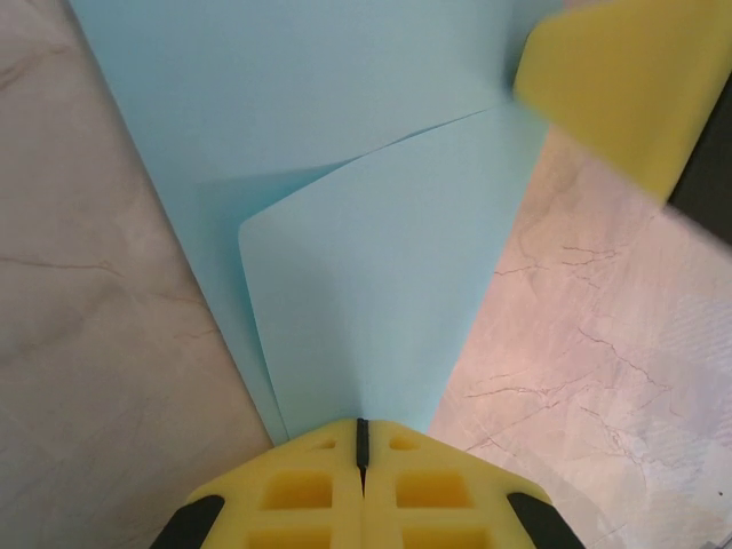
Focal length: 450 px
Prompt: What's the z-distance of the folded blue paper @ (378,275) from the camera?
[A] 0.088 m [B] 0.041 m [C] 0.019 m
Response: A

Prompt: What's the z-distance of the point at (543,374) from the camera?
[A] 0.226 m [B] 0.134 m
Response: B

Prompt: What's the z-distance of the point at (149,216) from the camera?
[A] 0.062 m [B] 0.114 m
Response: A

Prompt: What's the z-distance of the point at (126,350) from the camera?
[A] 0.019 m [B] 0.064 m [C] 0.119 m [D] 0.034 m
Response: B

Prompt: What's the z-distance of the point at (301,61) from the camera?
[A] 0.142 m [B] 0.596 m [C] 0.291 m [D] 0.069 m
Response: D

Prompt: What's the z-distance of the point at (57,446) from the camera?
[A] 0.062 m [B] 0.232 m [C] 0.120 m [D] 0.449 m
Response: A

